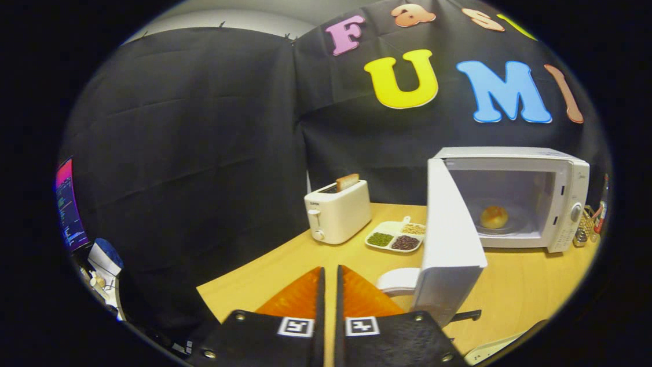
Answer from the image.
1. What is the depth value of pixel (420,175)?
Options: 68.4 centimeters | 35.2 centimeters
68.4 centimeters
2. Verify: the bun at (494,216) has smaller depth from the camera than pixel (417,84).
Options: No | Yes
Yes
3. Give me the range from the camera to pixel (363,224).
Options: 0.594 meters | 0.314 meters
0.594 meters
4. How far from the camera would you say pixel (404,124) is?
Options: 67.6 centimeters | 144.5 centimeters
67.6 centimeters
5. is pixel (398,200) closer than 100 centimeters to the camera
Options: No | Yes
Yes
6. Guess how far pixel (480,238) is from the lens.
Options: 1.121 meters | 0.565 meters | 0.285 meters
0.285 meters
